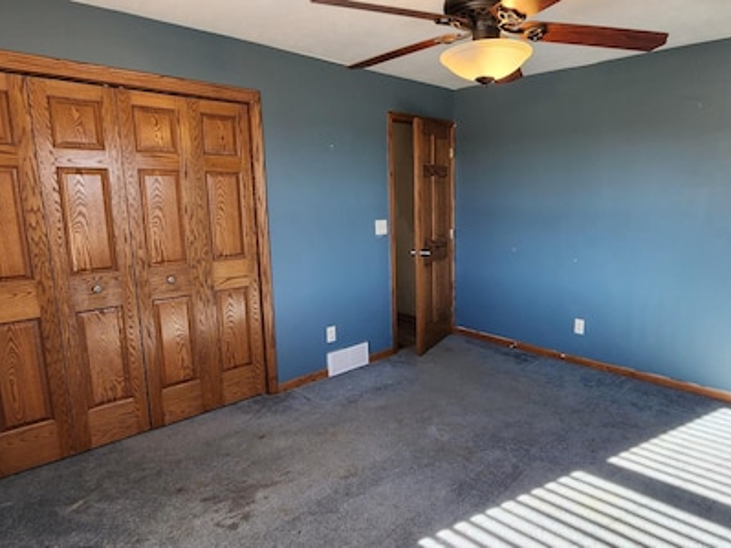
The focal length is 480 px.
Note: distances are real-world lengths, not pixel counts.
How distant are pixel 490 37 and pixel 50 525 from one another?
107 inches

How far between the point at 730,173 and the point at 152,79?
350 centimetres

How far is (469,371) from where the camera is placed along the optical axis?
12.4 ft

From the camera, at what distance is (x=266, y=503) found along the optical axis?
231cm

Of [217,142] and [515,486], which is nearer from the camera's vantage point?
[515,486]

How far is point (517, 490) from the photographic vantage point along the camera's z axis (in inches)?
87.4

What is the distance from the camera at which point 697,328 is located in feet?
9.93

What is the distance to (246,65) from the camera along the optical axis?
125 inches

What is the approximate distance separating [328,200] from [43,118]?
1682 millimetres

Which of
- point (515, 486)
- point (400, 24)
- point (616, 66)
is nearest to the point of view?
point (515, 486)

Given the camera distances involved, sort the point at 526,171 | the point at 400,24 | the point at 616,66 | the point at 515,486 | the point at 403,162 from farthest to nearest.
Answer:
the point at 403,162 > the point at 526,171 > the point at 616,66 > the point at 400,24 > the point at 515,486

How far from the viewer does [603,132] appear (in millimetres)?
3385

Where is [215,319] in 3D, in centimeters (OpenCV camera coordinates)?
(-94, 29, 328)

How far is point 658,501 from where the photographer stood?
2033mm

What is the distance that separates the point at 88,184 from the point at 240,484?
68.6 inches

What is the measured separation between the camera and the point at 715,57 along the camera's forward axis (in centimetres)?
274

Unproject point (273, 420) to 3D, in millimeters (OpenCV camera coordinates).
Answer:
(-546, 917, 3134)

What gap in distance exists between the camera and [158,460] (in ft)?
9.04

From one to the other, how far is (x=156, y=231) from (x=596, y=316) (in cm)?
314

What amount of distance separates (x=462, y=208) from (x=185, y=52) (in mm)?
2583

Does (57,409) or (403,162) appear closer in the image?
(57,409)

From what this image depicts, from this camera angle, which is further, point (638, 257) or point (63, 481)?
point (638, 257)

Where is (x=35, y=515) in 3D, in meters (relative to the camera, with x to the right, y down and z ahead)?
(-1.43, 1.07, 2.37)
